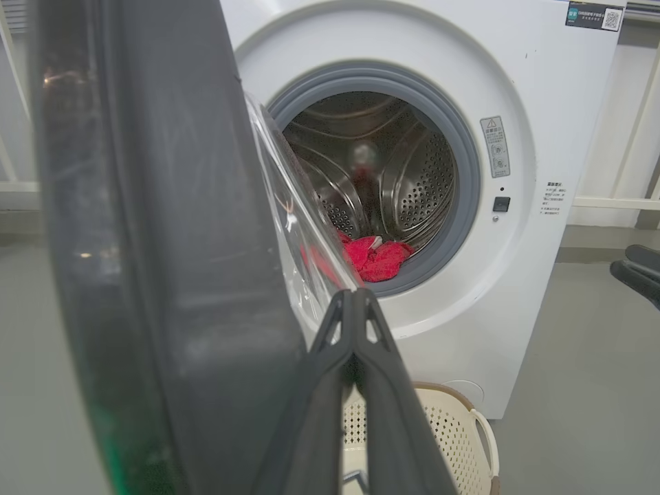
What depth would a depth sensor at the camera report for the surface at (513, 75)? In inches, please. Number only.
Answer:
15.1
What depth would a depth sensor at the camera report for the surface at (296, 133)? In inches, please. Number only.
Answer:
31.8
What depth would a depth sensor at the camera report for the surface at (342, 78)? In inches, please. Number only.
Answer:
16.7
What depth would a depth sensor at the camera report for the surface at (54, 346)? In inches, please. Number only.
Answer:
37.2
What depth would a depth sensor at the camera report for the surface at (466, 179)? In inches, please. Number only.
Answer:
17.9
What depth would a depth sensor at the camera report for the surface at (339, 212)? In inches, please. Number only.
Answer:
33.9
